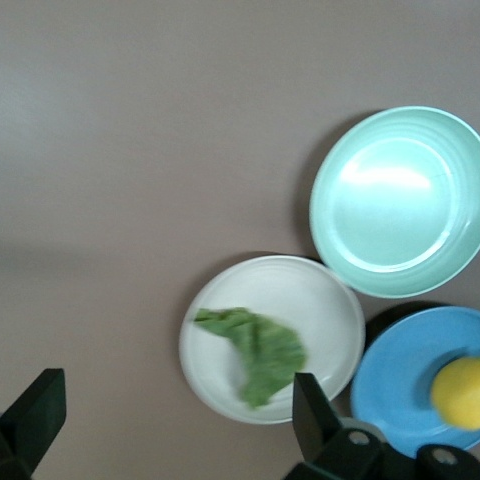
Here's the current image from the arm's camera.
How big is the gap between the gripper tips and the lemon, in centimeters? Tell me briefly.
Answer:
40.2 centimeters from the fingertips.
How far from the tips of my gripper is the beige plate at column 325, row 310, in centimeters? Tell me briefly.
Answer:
That's about 30.5 centimeters.
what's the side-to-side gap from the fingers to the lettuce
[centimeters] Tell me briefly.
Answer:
Roughly 6.8 centimeters to the right.
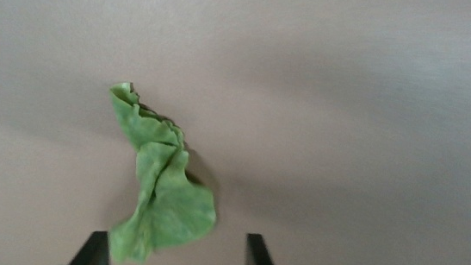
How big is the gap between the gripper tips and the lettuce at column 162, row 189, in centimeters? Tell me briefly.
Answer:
11.1 centimeters from the fingertips.
